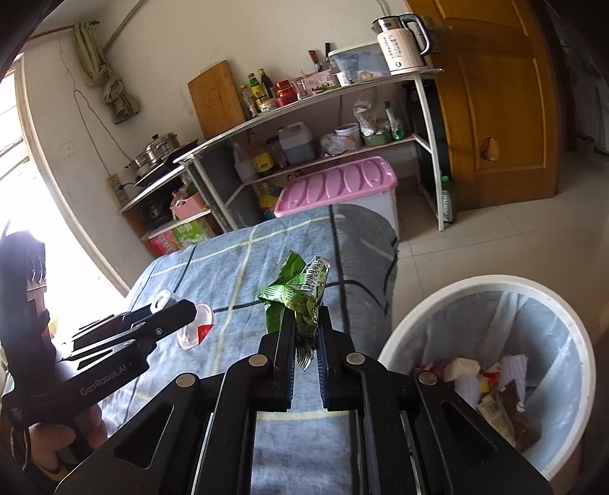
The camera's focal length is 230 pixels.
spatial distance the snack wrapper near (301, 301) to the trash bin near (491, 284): 220mm.
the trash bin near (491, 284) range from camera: 193mm.
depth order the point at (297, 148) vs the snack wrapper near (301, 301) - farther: The point at (297, 148).
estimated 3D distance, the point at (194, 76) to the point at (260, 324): 1536mm.
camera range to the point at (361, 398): 65mm.
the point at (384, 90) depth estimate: 944mm.
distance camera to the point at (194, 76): 1012mm.
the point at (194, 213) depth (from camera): 1110mm.
